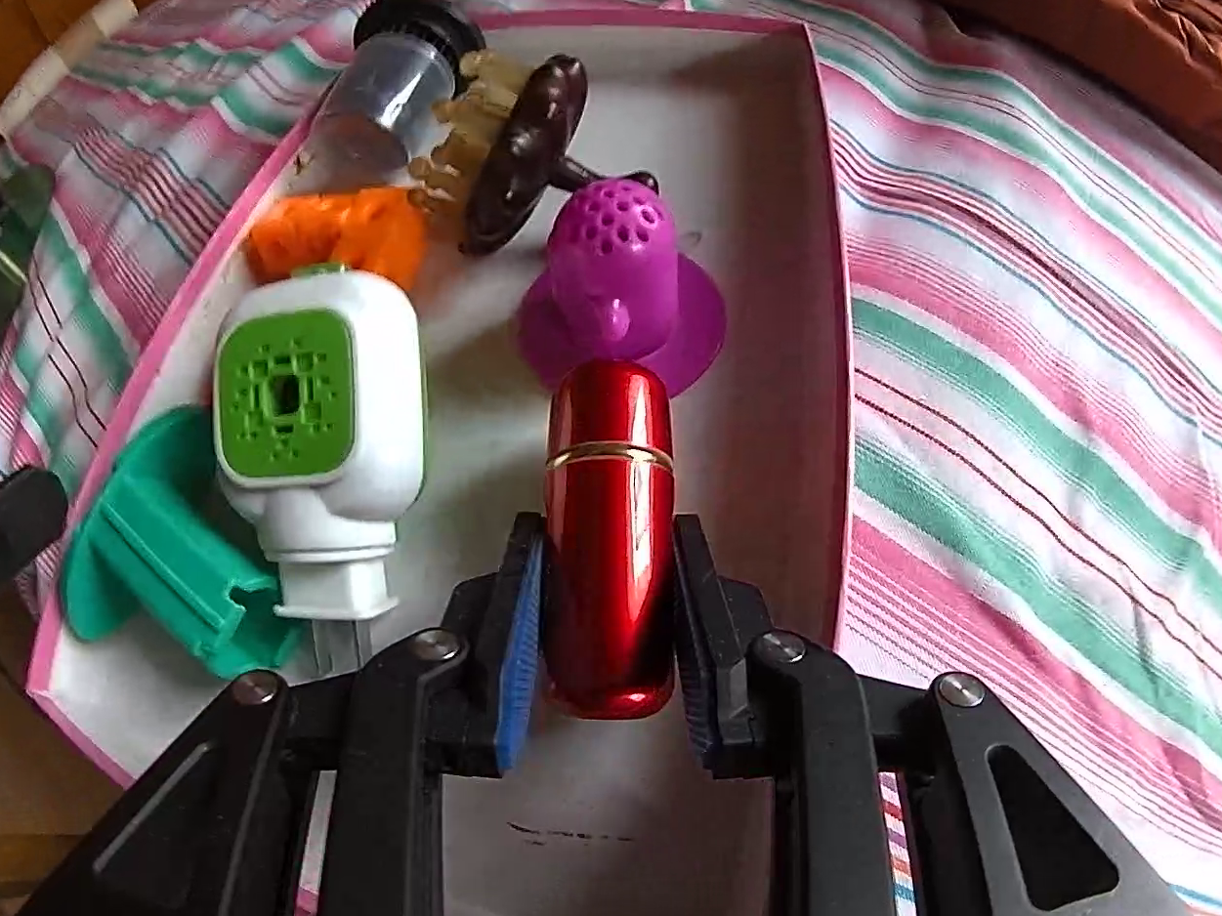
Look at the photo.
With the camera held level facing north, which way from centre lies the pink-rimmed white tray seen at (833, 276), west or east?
East.

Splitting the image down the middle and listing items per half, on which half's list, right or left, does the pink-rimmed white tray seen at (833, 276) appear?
Right.

